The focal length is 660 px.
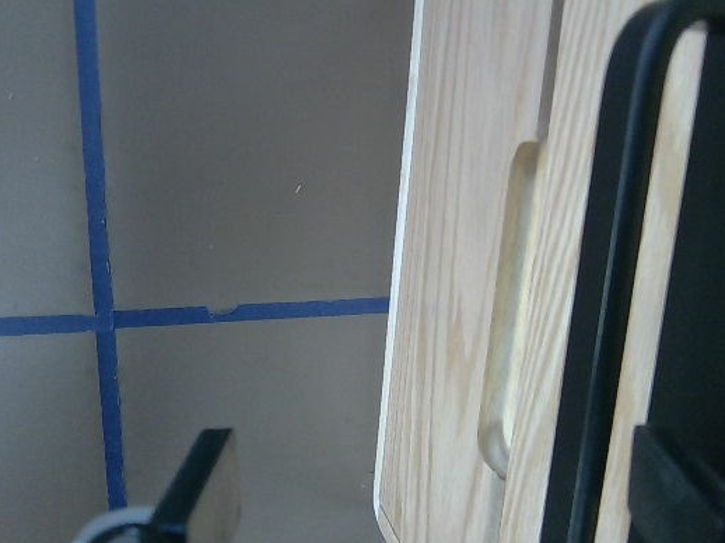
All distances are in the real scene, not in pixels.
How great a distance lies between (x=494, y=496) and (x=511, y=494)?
1.4 centimetres

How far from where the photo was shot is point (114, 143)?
345mm

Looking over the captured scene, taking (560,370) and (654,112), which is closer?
(654,112)

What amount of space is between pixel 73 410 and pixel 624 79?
336 mm

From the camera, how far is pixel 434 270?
32.1 centimetres

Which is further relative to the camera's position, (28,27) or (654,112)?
(28,27)

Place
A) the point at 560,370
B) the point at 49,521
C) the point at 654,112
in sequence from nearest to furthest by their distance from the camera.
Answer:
1. the point at 654,112
2. the point at 560,370
3. the point at 49,521

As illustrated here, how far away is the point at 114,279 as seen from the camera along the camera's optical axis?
35.7 cm

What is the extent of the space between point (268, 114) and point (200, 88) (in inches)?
1.44

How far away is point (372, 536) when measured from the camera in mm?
421

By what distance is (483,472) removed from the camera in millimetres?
255

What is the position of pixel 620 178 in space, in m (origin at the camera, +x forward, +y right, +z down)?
(0.128, 0.051, -0.018)

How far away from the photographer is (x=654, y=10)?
0.127 m

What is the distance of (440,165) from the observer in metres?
0.318

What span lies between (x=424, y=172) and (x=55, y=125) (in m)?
0.189

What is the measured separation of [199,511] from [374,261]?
0.281m

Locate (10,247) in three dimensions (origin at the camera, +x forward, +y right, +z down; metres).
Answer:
(0.343, -0.181, -0.012)

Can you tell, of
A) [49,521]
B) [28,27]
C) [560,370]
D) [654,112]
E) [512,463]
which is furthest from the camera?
[49,521]

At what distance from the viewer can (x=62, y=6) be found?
33.0 centimetres

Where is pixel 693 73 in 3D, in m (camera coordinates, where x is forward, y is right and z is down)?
(0.150, 0.077, -0.046)

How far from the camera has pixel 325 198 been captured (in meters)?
0.375

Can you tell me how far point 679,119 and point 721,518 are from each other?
0.305 feet
